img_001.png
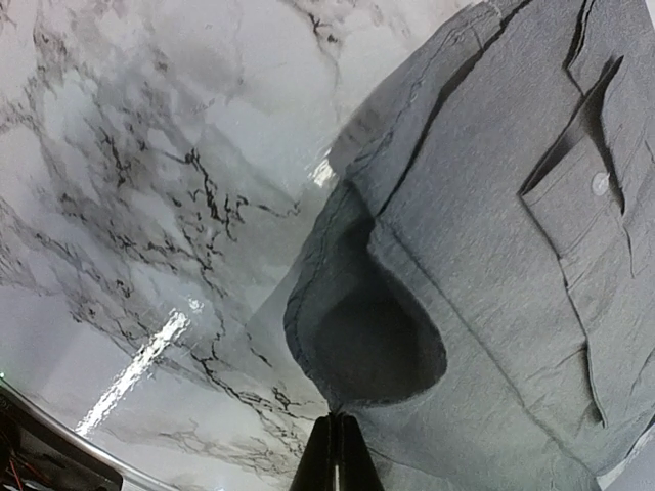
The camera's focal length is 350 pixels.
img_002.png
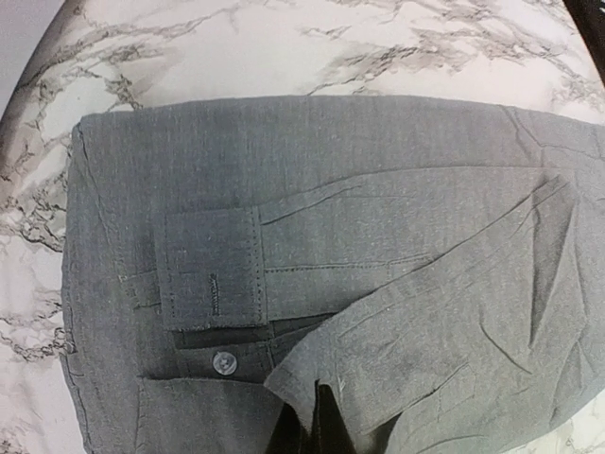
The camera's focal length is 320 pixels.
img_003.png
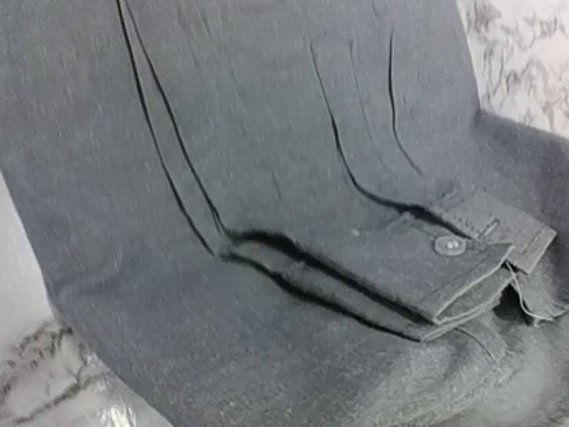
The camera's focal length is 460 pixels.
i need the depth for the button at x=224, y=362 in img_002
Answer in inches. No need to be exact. 6 inches
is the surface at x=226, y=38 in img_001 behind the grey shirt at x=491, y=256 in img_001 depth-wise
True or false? false
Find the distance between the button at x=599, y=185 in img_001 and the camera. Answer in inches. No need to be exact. 6 inches
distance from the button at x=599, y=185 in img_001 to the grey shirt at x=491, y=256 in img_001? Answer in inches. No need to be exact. 3 inches
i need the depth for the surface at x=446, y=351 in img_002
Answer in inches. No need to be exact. 6 inches
